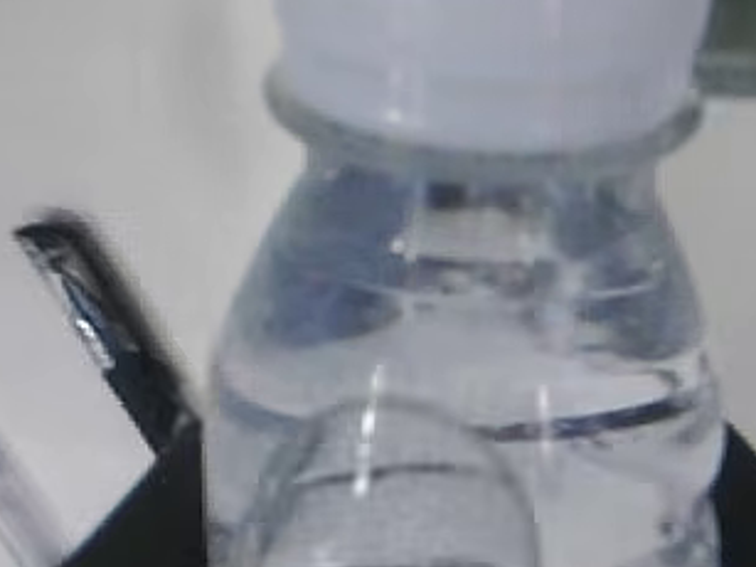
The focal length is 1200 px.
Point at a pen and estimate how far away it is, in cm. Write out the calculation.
Location: (57, 245)
Endpoints: (86, 350), (140, 316)
Size in the image = sqrt((140 - 86)^2 + (350 - 316)^2) = 64 px
Physical size: about 1.5 cm
Distance = focal length * physical size / size in the image = 1200 * 1.5 / 64 = 28.1 cm
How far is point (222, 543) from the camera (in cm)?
9.3
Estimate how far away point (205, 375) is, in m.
0.290
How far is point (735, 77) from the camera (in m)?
0.163
